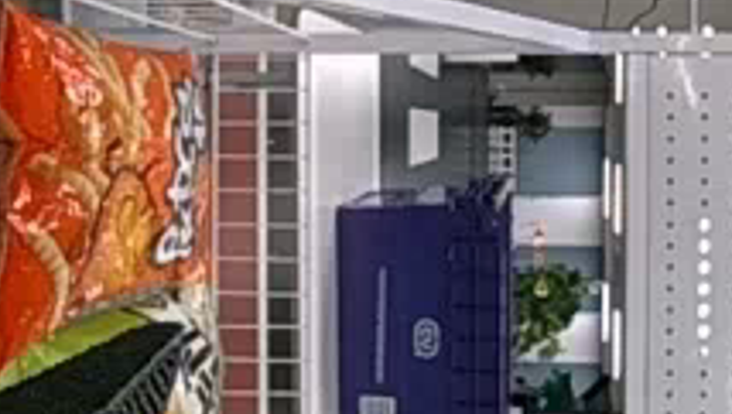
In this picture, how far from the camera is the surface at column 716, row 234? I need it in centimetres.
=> 53.0 centimetres
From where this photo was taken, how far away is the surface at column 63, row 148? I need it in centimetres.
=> 35.4 centimetres
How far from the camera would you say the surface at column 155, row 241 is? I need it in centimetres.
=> 44.7 centimetres
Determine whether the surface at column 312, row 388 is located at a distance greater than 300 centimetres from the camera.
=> Nope
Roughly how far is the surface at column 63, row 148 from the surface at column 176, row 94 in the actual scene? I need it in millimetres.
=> 104 millimetres
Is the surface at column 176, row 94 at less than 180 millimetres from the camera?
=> Nope
